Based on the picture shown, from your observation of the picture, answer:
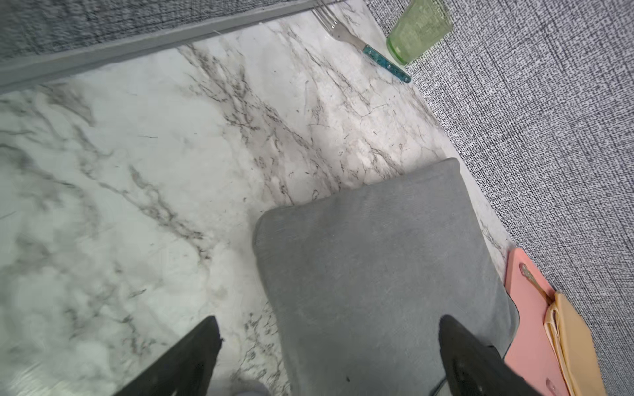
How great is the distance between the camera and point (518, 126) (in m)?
0.422

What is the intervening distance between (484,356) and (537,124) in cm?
51.1

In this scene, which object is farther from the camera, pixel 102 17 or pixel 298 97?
pixel 298 97

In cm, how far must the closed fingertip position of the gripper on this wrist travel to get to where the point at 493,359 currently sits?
6.0

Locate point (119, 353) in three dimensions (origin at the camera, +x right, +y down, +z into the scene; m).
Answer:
(-0.143, 0.102, 0.156)

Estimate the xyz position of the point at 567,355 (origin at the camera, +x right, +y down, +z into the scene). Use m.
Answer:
(0.505, 0.299, 0.452)

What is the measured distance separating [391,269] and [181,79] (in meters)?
0.301

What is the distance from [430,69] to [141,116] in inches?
19.05

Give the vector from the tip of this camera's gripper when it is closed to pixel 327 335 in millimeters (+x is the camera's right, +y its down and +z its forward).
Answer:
(6, 72, 119)

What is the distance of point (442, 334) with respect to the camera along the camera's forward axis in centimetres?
8.9

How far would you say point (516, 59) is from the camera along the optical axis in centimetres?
37.3

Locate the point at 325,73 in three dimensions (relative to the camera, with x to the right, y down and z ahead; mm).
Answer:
(6, -171, 321)

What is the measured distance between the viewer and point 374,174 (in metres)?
0.326

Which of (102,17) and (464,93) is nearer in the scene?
(102,17)

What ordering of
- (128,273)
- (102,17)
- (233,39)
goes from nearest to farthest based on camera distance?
(128,273) < (102,17) < (233,39)

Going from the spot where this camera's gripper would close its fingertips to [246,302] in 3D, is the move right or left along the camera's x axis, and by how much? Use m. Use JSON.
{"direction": "left", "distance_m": 0.068}

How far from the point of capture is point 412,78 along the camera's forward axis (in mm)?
469

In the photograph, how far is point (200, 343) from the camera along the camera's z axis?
0.081 meters

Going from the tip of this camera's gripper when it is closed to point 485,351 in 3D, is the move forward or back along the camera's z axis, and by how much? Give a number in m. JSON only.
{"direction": "back", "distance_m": 0.023}

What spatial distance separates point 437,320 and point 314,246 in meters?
0.195

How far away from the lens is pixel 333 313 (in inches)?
8.68

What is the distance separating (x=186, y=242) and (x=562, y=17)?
55.7 centimetres

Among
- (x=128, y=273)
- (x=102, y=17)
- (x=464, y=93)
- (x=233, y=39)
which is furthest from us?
(x=464, y=93)

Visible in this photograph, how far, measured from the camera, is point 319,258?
22.6 cm

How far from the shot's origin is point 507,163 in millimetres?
463

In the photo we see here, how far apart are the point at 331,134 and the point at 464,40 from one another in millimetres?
314

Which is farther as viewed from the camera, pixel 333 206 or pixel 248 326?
pixel 333 206
